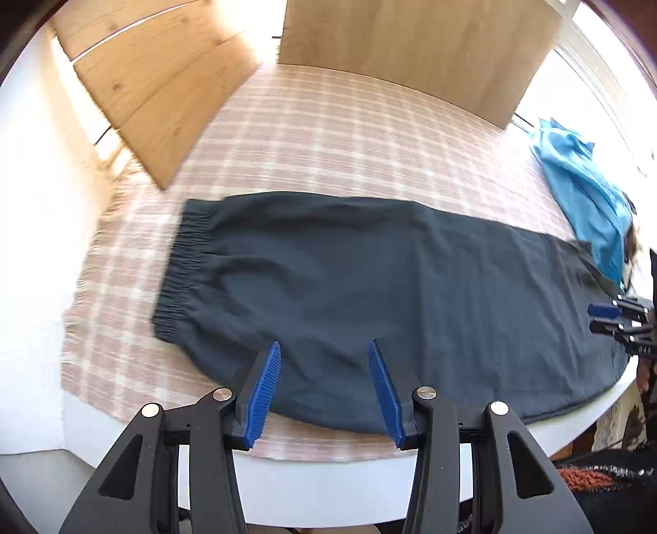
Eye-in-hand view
Give the depth of point (325,304) relative to the camera.
=> Looks like 21.2 centimetres.
Give me the difference in range between point (242,86) and point (366,222), the first being farther.
=> 9.9 centimetres more distance.
How far into the scene is point (413,394), counting from the camera?
=> The depth is 7.3 centimetres.
hey which is further back, point (446,420) or point (423,347)
=> Point (423,347) is deeper.
